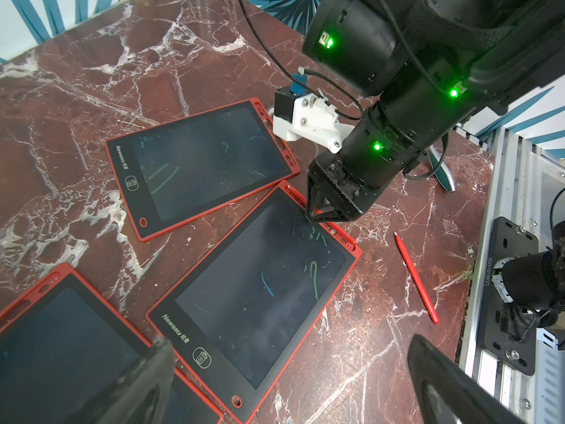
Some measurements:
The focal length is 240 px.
How far ahead, along the approach direction, is the tablet at pixel x=188, y=165 from the gripper fingers? Tell me briefly.
Answer:
24.9 centimetres forward.
Should the end effector go left or right so it's aligned with the red stylus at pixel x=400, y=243? Tell me briefly.
Answer:
It's right for the red stylus.
Sideways distance, fingertips to the tablet at pixel x=188, y=165? Tell me briefly.
Answer:
13.6 centimetres left.
How far is the red stylus in front of your fingers, counting only the direction they point? Tell me briefly.
Answer:
21.7 centimetres.
